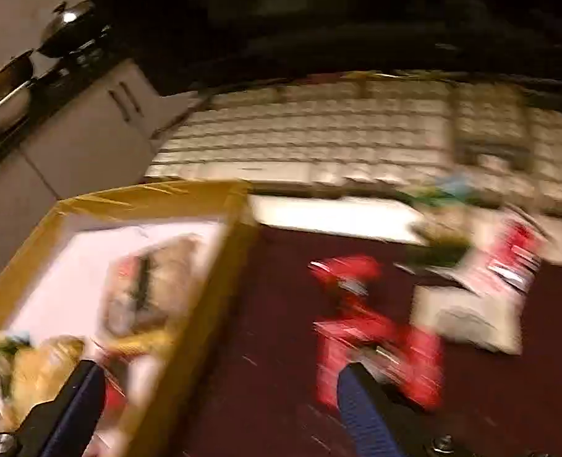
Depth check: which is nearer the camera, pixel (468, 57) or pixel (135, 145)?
Pixel (468, 57)
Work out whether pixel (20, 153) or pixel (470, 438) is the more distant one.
Pixel (20, 153)
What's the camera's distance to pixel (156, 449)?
0.167 metres
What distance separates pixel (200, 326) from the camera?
0.208 metres
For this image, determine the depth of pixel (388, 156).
0.278 metres
